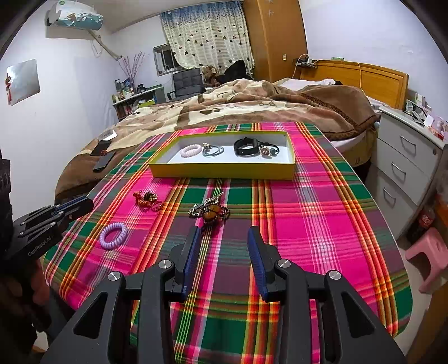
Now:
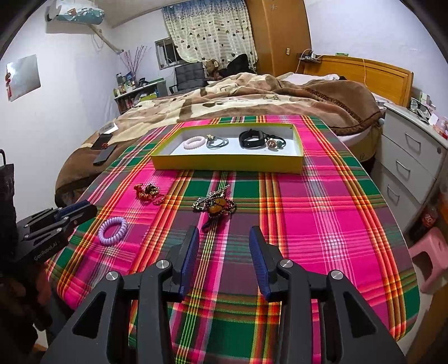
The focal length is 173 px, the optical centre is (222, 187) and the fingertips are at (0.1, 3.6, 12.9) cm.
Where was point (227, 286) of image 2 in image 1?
[221, 287]
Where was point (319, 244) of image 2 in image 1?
[308, 247]
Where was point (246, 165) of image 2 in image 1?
[240, 173]
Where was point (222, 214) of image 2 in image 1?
[216, 220]
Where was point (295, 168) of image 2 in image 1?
[288, 174]
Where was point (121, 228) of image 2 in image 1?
[121, 233]
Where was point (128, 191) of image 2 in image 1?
[127, 197]
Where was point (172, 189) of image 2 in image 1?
[170, 196]
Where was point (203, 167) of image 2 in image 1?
[199, 175]
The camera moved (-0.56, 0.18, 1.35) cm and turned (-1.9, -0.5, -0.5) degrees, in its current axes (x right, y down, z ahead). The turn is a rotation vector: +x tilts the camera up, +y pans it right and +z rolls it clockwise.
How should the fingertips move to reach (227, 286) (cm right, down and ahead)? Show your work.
Same point in image 1: (221, 287)
Lens distortion: too large to triangulate
Depth ~ 14.5 cm
Right of the camera ~ 0.5 cm
Down from the camera ~ 9.4 cm
Offset = (right, down, depth) - fingertips = (0.5, 9.4, 14.5) - (0.1, 3.6, 12.9) = (0.4, 5.8, 1.6) cm
Would closing now pinch that exact spot? no
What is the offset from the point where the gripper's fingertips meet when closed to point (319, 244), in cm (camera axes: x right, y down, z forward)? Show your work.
Same point in image 1: (308, 247)
Lens distortion: too large to triangulate
Depth ~ 16.3 cm
Right of the camera ~ 10.7 cm
Down from the camera ~ 6.2 cm
Offset = (right, down, depth) - fingertips = (10.7, 6.2, 16.3) - (0.1, 3.6, 12.9) = (10.6, 2.6, 3.4) cm
Would closing now pinch that exact spot? no
